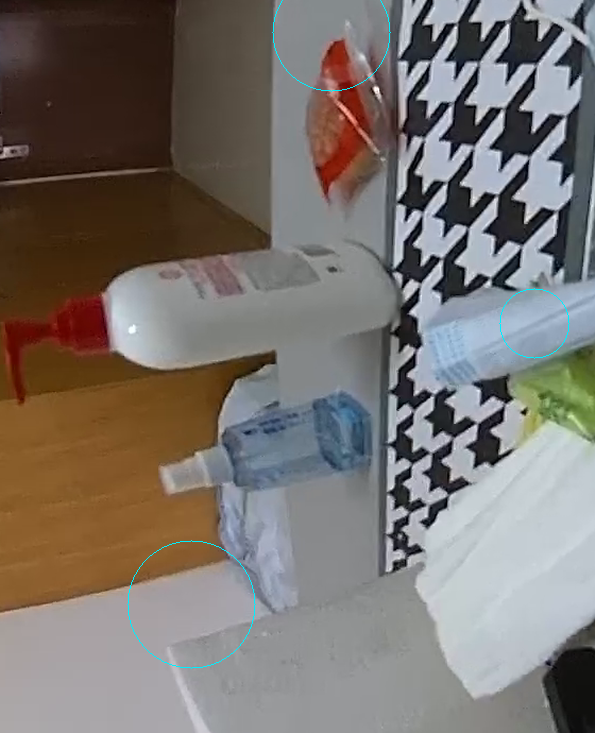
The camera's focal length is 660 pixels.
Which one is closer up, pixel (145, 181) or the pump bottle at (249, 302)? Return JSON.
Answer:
{"result": "pump bottle at (249, 302)"}
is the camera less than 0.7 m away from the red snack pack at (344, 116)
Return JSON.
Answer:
{"result": true}
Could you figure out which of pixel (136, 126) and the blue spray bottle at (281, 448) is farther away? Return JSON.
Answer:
{"result": "pixel (136, 126)"}
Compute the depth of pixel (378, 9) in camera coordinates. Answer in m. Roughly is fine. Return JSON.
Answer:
{"result_m": 0.29}
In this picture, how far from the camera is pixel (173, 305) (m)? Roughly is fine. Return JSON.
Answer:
{"result_m": 0.30}
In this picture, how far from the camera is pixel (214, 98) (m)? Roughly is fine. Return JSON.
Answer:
{"result_m": 2.85}
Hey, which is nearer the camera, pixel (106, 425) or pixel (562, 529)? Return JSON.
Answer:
{"result": "pixel (562, 529)"}
